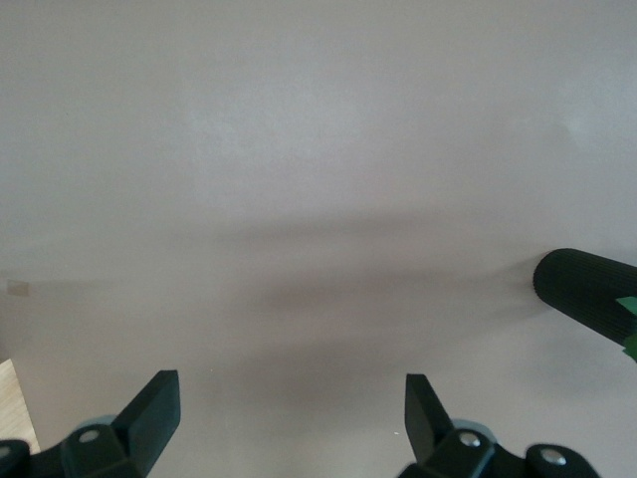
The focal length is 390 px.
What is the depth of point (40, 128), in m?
0.521
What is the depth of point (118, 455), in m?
0.098
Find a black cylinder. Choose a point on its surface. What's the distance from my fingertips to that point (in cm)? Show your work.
Where the fingertips would meet: pixel (295, 380), depth ~ 16.4 cm
Black cylinder: pixel (582, 289), depth ~ 50.0 cm
Ahead = object depth - fingertip depth = 50.0 - 16.4 = 33.6 cm
Right of the fingertips ~ 35.4 cm
Down from the fingertips ~ 0.4 cm
Distance = sqrt(ahead**2 + right**2 + down**2) = sqrt(33.6**2 + 35.4**2 + 0.4**2) = 48.8 cm
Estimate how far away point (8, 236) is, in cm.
54.4
